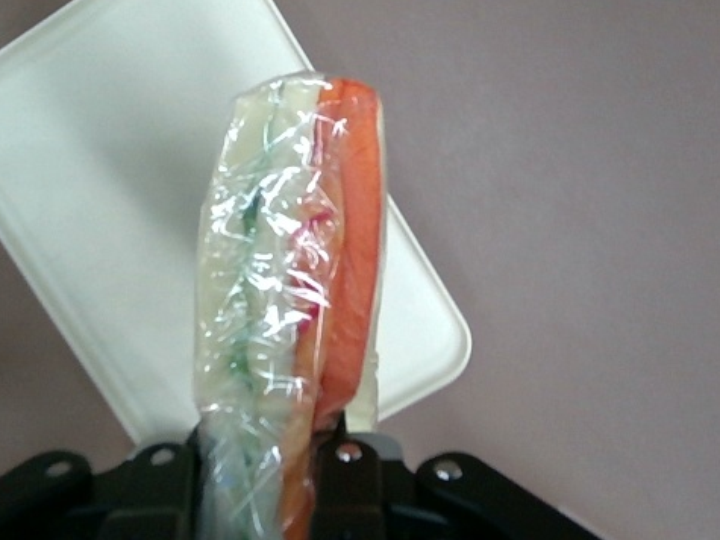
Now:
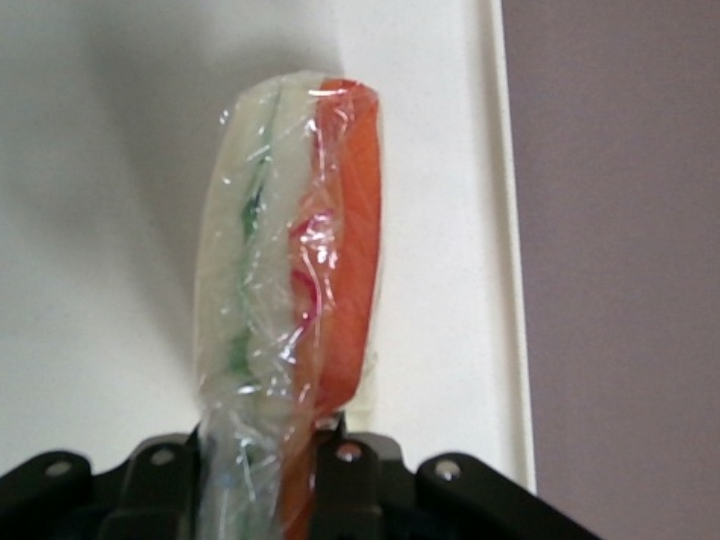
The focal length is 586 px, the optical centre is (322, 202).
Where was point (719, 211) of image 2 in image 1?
[444, 64]
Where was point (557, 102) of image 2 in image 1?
[337, 49]
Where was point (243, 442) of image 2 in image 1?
moved
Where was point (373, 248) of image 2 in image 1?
moved
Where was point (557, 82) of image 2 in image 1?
[333, 40]
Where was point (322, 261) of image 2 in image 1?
moved
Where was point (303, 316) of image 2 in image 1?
moved
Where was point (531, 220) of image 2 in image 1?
hidden
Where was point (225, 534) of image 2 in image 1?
moved
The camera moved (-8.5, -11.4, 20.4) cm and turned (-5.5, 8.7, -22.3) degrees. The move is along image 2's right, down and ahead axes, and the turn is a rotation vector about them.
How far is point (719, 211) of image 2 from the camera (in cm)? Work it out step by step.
In image 1: (444, 64)
Lens distortion: small
Corrected for the turn = (444, 64) rotated by (5.5, -8.7, 22.3) degrees = (411, 49)
Shift in x = 411 − 719 = -308 px
Pixels from centre = 411 − 322 = 89 px
Depth = (focal length × move right − pixels from centre × move ahead) ÷ shift = (586 × (-8.5) − 89 × 20.4) ÷ (-308) = (-4981 − 1815.6) ÷ (-308) = -6796.6 ÷ (-308) = 22.1 cm
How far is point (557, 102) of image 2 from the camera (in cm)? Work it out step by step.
In image 1: (337, 49)
Lens distortion: small
Corrected for the turn = (337, 49) rotated by (5.5, -8.7, 22.3) degrees = (319, -11)
Shift in x = 319 − 557 = -238 px
Pixels from centre = 319 − 322 = -3 px
Depth = (focal length × move right − pixels from centre × move ahead) ÷ shift = (586 × (-8.5) − (-3) × 20.4) ÷ (-238) = (-4981 − (-61.2)) ÷ (-238) = -4919.8 ÷ (-238) = 20.7 cm
